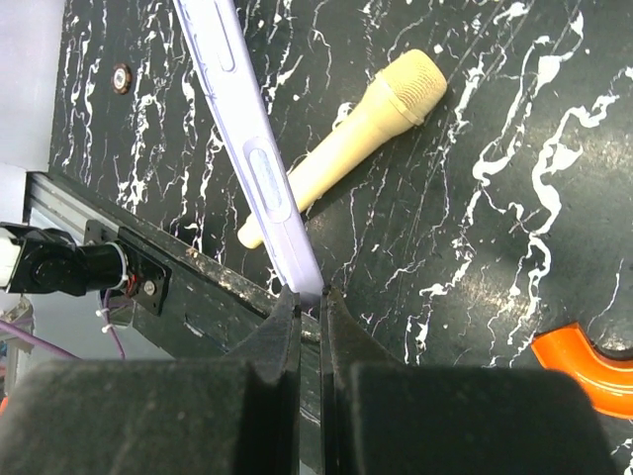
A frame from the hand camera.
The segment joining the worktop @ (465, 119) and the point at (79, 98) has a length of 56.7 cm.
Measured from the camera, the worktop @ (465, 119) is 29.2 cm away.
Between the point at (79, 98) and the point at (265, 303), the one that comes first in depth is the point at (265, 303).
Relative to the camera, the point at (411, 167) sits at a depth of 31.7 cm.
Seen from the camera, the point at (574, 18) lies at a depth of 25.1 cm.
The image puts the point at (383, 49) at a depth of 32.2 cm.
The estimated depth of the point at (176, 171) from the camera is 47.4 cm.
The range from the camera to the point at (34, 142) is 66.4 cm.
